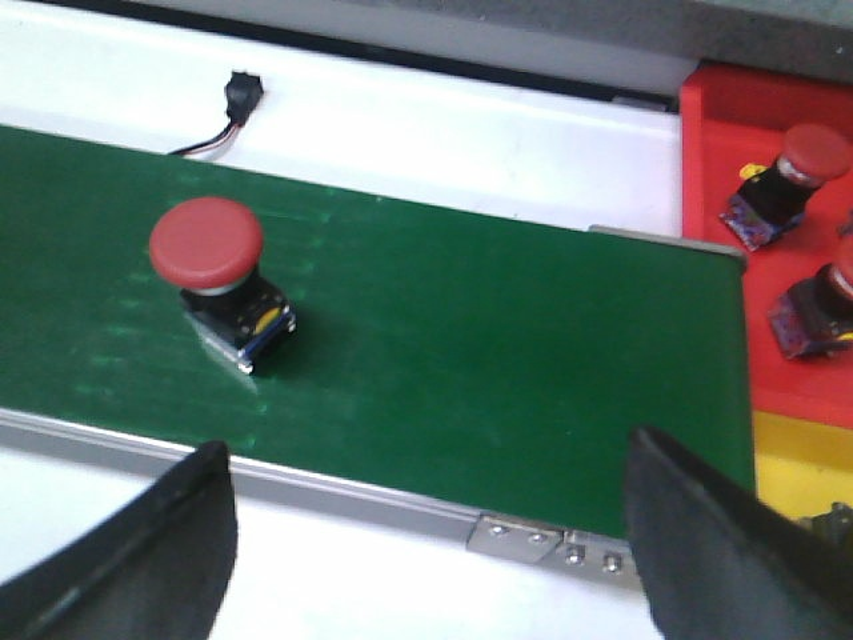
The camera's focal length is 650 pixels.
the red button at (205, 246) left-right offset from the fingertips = Left: 8 cm
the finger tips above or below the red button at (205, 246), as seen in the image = Below
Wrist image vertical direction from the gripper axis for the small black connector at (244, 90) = Up
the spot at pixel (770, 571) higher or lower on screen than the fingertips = Lower
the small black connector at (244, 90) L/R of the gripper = Left
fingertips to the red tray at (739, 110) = Right: 21 cm, up: 4 cm and forward: 37 cm
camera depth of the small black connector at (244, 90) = 45 cm
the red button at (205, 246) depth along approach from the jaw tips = 12 cm
